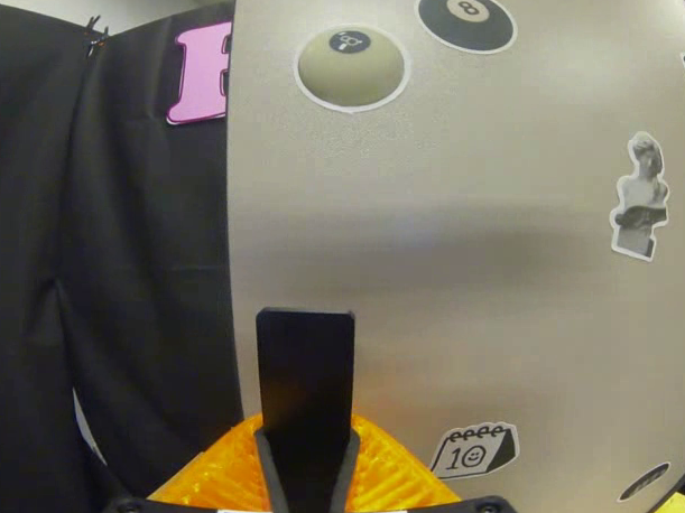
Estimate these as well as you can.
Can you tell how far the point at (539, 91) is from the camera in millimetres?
roughly 117 mm
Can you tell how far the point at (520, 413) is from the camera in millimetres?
roughly 131 mm
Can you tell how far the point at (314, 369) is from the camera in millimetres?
roughly 103 mm
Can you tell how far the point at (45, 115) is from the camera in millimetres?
roughly 277 mm
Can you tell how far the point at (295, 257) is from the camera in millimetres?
roughly 138 mm
